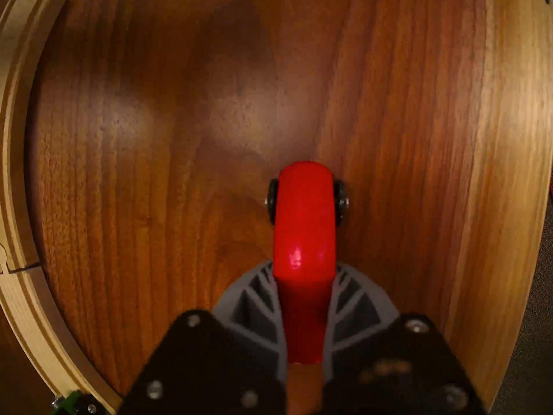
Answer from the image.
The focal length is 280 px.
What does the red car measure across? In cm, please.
2.2
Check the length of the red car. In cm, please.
8.0
